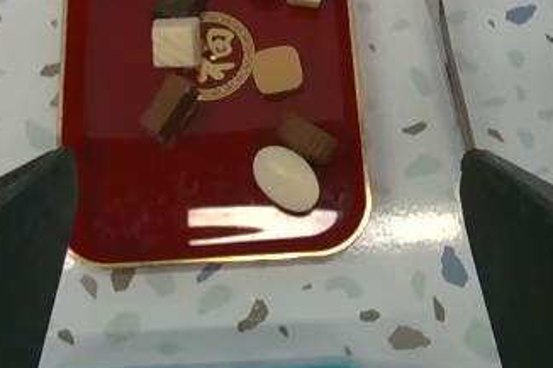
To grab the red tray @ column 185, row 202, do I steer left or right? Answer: left
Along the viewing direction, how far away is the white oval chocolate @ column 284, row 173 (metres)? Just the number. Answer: 0.351
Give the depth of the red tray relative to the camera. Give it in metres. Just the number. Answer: 0.369
